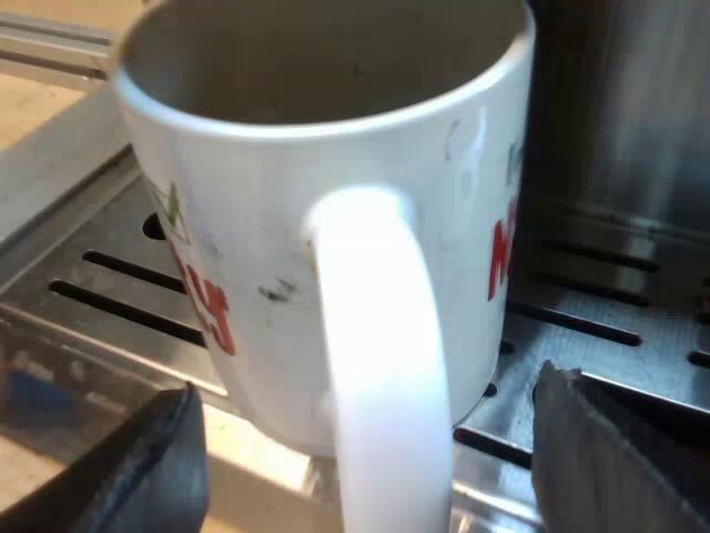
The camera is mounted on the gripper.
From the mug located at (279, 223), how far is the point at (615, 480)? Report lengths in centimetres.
6.6 centimeters
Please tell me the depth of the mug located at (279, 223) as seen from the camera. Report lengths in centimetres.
11.8 centimeters
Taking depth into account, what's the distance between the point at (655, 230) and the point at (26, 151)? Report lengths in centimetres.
26.5 centimeters
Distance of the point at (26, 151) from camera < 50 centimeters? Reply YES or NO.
YES
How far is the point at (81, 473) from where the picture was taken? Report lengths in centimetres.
8.2 centimeters
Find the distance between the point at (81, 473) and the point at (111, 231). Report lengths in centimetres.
18.7 centimeters
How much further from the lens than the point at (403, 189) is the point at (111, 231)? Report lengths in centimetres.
13.7 centimeters
